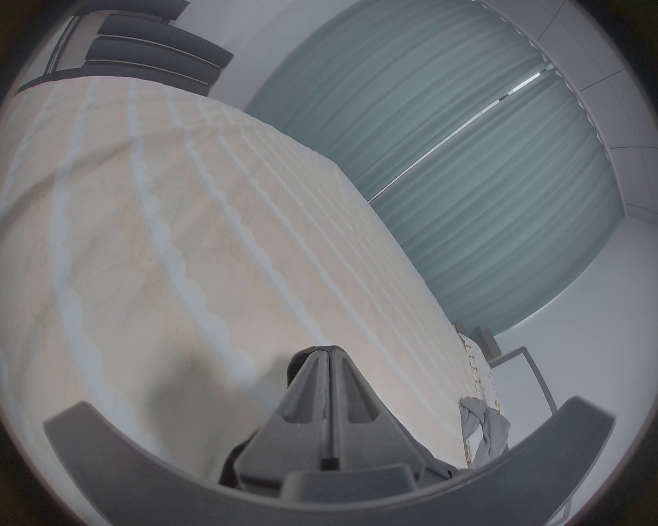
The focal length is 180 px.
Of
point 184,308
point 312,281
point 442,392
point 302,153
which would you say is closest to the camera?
point 184,308

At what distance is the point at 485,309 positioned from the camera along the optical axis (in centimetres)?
119.5

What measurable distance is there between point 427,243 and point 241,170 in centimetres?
132.2

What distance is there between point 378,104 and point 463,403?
173.2 cm

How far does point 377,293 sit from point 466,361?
1.002m

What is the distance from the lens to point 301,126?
1.285 m

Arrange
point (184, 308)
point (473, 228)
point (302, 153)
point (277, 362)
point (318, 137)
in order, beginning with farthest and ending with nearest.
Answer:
point (318, 137)
point (473, 228)
point (302, 153)
point (277, 362)
point (184, 308)

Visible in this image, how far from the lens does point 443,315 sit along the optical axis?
0.915 metres

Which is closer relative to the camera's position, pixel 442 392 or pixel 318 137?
pixel 442 392

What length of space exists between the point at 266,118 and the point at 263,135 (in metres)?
1.509

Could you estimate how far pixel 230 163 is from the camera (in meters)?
0.212

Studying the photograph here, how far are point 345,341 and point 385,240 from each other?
609 mm

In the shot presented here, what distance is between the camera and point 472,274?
115.1cm

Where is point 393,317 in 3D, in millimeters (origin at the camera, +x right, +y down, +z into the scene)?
(127, 107, 324)

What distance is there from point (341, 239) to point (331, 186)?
1.001 ft

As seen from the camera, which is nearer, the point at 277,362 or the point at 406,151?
the point at 277,362

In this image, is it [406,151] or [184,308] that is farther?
[406,151]

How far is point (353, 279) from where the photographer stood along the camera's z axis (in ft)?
0.944

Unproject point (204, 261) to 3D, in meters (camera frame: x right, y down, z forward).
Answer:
(-0.095, -0.001, 0.119)

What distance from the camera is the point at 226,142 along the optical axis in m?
0.232

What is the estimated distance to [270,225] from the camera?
0.206 m

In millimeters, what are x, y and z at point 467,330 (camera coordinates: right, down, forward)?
(1302, 641, 1325)

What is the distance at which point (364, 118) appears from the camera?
109.7 centimetres
